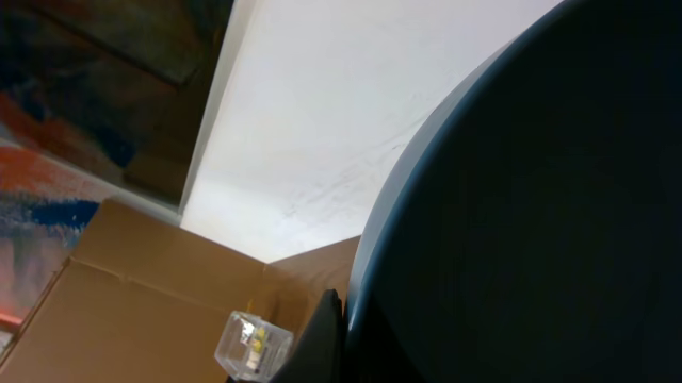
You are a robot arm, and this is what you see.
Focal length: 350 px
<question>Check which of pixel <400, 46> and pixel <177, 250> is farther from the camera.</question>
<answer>Pixel <177, 250>.</answer>
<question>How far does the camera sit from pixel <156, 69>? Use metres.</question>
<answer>1.39 meters.</answer>
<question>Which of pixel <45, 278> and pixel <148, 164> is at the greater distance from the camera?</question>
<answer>Pixel <148, 164>.</answer>
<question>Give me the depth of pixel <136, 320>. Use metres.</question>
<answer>1.13 meters.</answer>
